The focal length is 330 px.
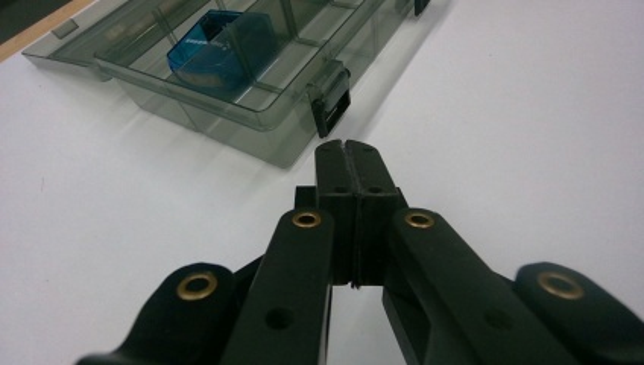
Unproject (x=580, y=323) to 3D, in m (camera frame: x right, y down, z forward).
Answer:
(0.041, 0.022, 0.051)

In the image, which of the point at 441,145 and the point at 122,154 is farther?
the point at 122,154

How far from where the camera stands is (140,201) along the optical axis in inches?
6.79

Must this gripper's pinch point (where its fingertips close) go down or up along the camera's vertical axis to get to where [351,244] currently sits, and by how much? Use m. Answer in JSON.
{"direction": "down", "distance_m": 0.021}

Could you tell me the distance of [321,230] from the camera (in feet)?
0.243

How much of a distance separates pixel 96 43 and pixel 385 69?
24.5cm

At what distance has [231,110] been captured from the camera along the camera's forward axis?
142 millimetres

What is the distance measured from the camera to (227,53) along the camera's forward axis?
187 mm

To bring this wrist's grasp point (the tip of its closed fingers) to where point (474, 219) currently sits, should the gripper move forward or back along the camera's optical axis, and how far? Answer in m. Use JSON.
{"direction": "forward", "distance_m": 0.029}

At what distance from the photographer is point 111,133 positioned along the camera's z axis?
8.24 inches

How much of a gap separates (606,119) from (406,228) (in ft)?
0.476

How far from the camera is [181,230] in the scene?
15.8 cm

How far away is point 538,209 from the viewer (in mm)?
134

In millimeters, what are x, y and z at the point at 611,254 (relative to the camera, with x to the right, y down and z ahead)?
(106, 26, 120)

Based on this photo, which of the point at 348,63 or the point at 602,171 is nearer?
the point at 602,171

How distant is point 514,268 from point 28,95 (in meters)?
0.339

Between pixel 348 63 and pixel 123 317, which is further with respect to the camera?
pixel 348 63

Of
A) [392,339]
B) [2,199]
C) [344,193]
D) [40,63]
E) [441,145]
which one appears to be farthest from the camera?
[40,63]

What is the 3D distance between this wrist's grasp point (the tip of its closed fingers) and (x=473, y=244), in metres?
0.067

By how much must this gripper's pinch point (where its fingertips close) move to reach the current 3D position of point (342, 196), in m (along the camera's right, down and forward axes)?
(0.000, 0.008, -0.025)

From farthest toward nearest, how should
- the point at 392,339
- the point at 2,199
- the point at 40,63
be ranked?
the point at 40,63 → the point at 2,199 → the point at 392,339

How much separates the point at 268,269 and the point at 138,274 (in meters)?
0.115

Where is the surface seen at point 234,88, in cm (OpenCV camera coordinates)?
(-5.3, -5.7, 20.1)

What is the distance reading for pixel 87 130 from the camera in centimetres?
21.5

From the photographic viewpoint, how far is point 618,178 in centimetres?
13.6

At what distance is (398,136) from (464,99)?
0.043 metres

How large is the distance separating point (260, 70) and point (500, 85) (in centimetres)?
14.2
